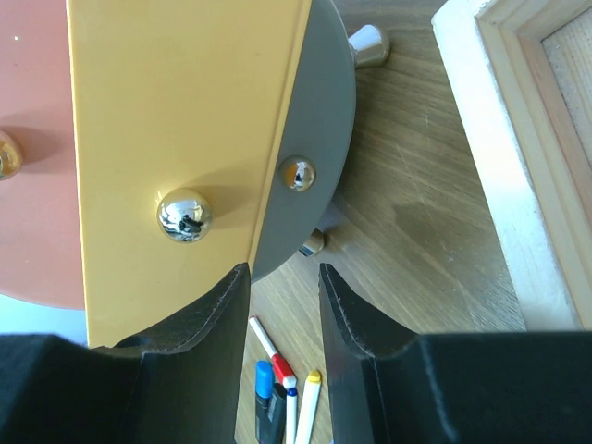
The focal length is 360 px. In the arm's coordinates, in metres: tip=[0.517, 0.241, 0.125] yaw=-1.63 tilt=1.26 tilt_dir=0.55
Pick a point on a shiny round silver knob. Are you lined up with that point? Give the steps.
Shiny round silver knob: pixel (11, 159)
Spot straight below the gripper: (452, 259)
Offset right in the picture ≈ -0.058 m
Offset up in the picture ≈ 0.049 m
Picture right, in the arm's axes = (cos(yaw), sin(yaw)) = (cos(-1.63), sin(-1.63)) = (-0.059, -0.998)
Picture up, in the arm's axes = (-sin(yaw), cos(yaw)) = (0.998, -0.059)
Move = offset right * picture right + offset up * picture up = -0.058 * (-0.059, -0.998) + 0.049 * (0.998, -0.059) = (0.052, 0.055) m
Goal = tip + move = (0.517, 0.241) + (0.052, 0.055) = (0.569, 0.296) m
Length of the move = sqrt(0.052^2 + 0.055^2) = 0.076 m
Lined up (within 0.02 m)? 0.076 >= 0.02, so no
